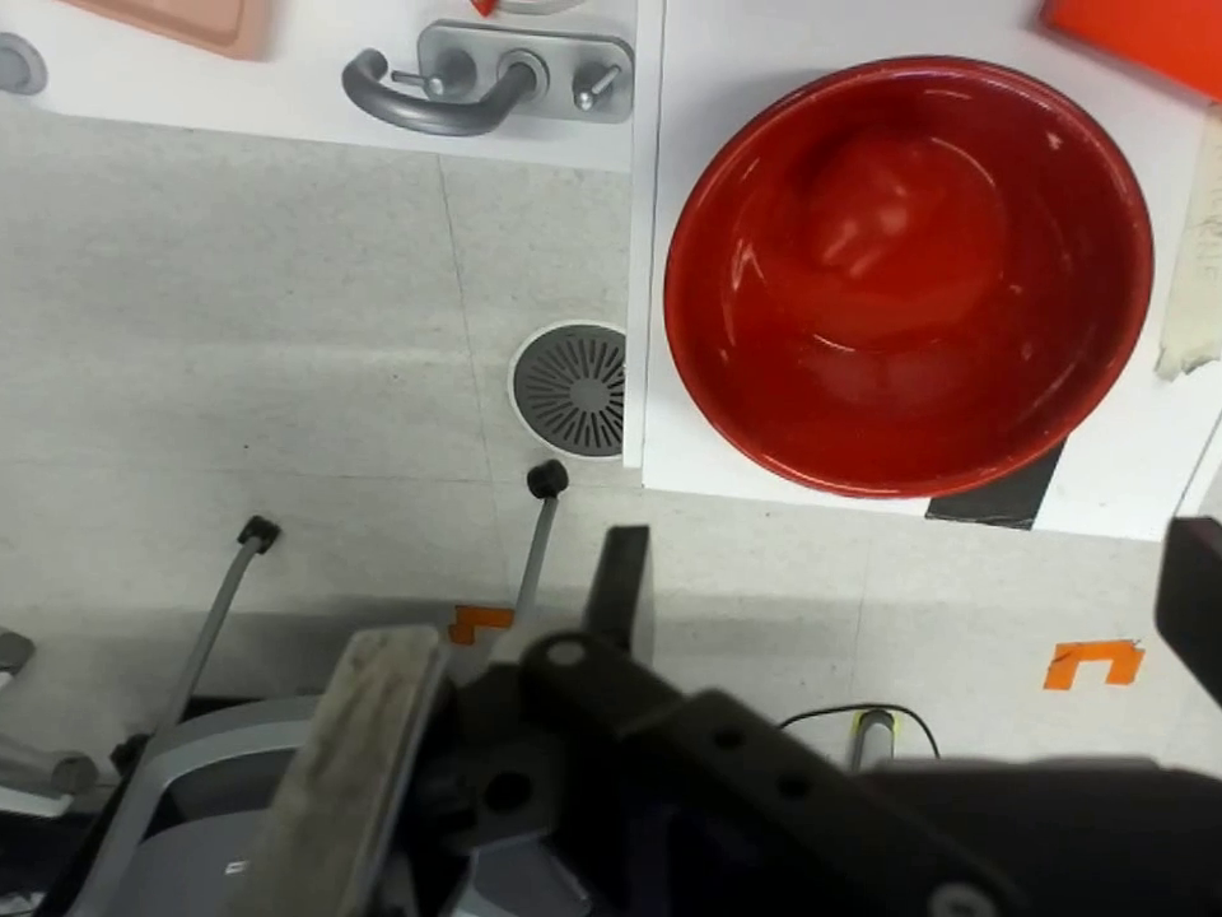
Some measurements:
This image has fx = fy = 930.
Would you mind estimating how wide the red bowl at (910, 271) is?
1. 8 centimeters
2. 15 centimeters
2

